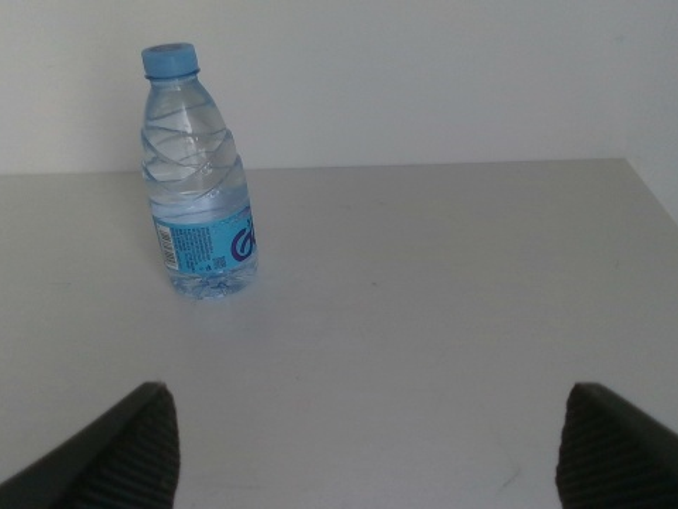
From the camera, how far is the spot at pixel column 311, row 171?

662 millimeters.

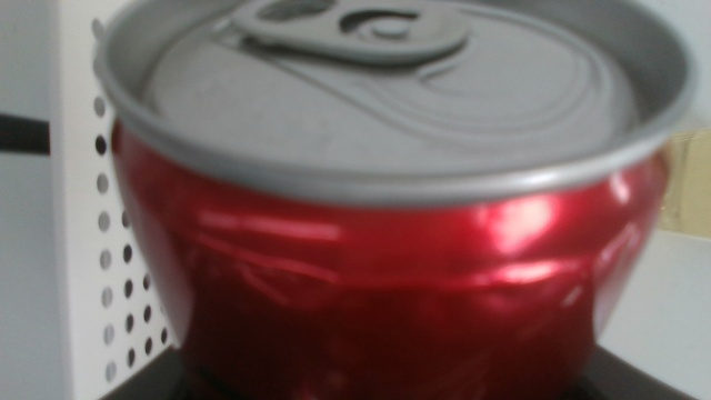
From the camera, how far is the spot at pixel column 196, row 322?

226 millimeters.

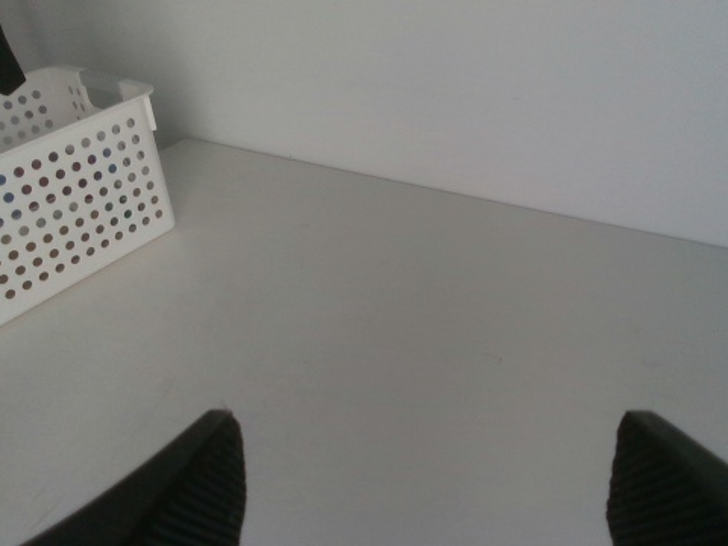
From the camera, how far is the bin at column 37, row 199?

586 millimeters.

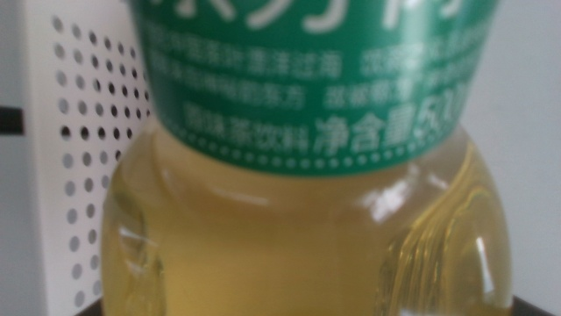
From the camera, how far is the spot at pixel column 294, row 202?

294 millimeters.

